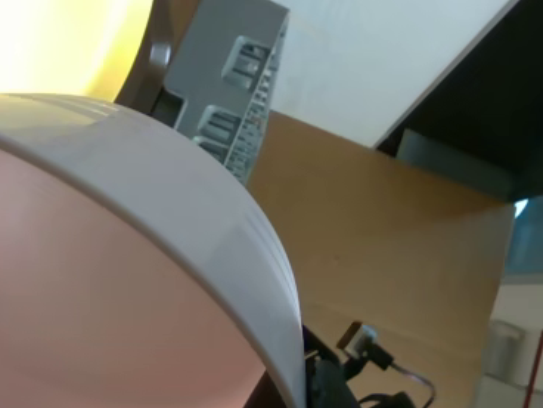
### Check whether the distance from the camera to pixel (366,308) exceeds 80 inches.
No

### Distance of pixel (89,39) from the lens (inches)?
13.2 inches

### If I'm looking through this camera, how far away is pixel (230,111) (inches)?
21.7 inches

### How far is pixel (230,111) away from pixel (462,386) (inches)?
38.2 inches

